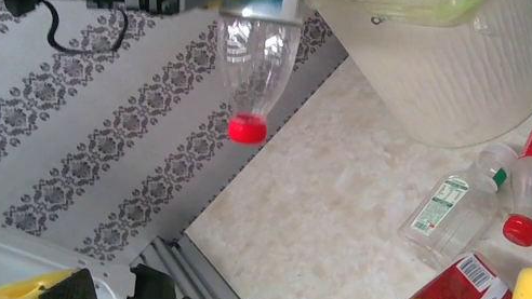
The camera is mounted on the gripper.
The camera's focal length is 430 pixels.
> If a hook dragged the red cap at 521,230 horizontally until it lined up with the picture's centre, would it move left or right?
left
> For a person standing where the camera is and facing the same way, which hand, left or right, is nearer to the red cap at 521,230?
right
